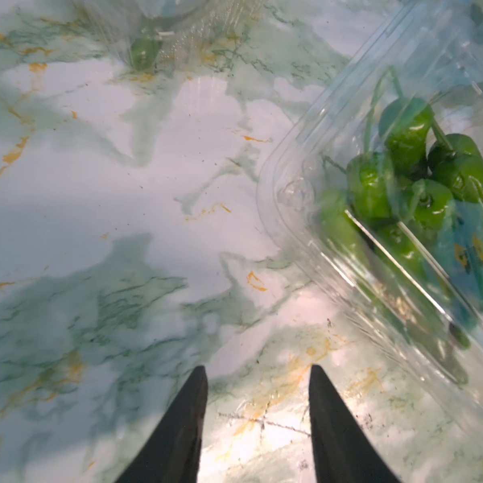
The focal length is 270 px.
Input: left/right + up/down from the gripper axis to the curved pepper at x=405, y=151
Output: You'd move 7.6 centimetres right and 5.8 centimetres up.
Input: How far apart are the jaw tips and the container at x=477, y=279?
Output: 12.3 centimetres, roughly.
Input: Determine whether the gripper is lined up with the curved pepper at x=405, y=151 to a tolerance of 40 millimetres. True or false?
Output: False.
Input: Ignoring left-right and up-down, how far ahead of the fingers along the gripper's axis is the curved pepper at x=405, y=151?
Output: 7.4 centimetres more.
